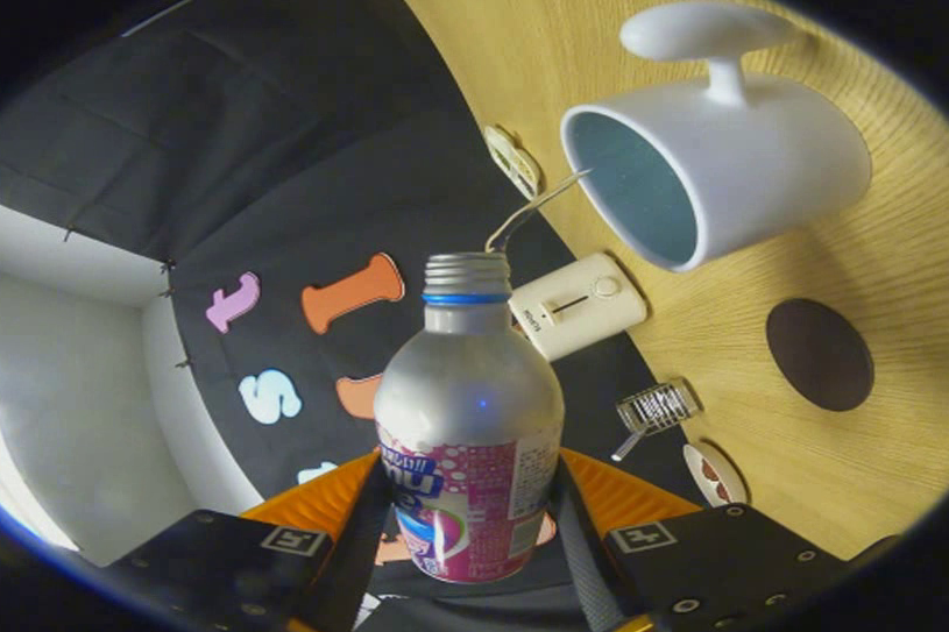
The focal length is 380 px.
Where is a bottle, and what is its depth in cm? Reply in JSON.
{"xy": [472, 410], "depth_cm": 10.0}
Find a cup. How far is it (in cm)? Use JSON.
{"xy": [724, 157], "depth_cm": 7.2}
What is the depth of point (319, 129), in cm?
70.6
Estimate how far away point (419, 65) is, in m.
0.61
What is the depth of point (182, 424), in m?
1.27
